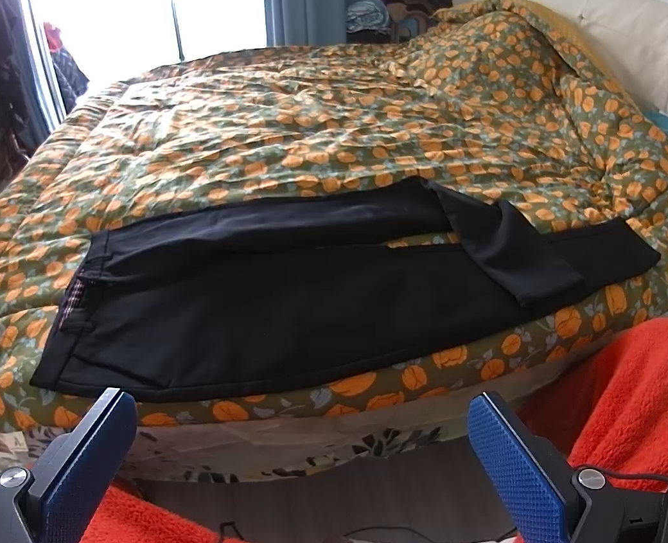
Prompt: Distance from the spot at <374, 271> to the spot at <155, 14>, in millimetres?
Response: about 3206 mm

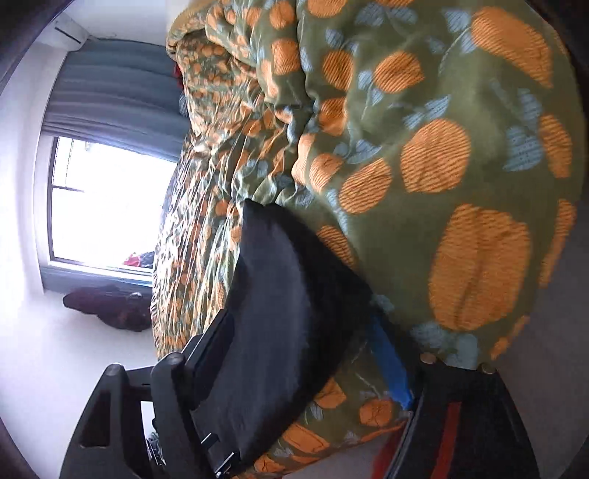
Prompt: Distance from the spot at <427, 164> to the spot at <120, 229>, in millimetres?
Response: about 3522 mm

